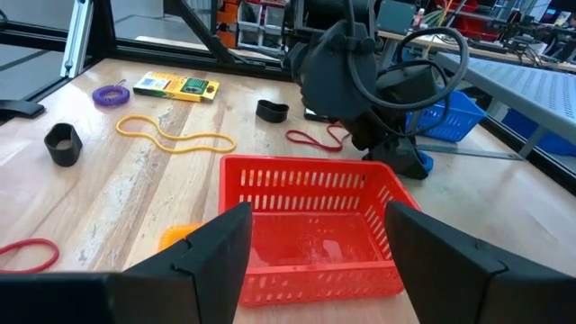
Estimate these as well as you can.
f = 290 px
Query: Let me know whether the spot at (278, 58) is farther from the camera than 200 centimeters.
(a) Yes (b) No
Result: (b)
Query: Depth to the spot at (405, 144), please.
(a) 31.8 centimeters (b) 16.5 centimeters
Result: (a)
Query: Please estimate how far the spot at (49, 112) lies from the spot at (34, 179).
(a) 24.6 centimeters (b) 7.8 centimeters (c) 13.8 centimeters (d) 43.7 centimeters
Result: (c)
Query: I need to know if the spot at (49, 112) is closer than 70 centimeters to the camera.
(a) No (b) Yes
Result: (b)
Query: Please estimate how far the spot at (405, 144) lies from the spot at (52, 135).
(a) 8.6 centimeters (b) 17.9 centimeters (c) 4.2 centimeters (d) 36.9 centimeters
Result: (d)
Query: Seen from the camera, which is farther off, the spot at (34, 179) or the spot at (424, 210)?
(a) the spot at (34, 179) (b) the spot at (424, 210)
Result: (b)
